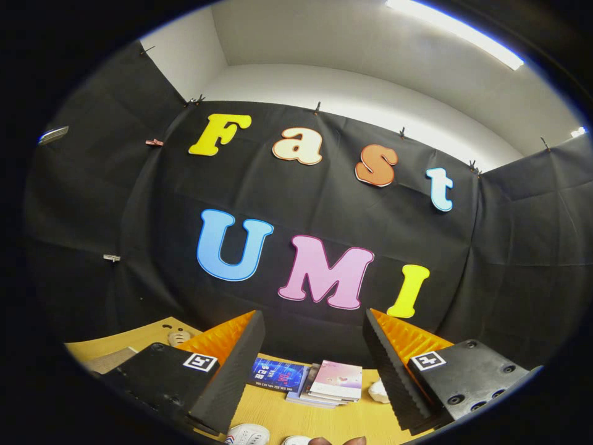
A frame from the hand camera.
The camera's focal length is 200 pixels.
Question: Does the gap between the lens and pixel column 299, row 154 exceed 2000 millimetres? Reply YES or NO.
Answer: NO.

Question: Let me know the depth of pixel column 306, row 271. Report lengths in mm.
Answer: 797 millimetres from the camera.

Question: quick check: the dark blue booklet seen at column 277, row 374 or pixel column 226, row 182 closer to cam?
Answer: The dark blue booklet seen at column 277, row 374 is closer to the camera.

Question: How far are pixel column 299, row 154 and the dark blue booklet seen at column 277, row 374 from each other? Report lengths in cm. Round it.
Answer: About 105 centimetres.

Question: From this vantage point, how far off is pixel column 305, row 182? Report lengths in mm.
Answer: Close to 886 millimetres.

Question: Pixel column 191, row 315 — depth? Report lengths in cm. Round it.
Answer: Looks like 82 centimetres.

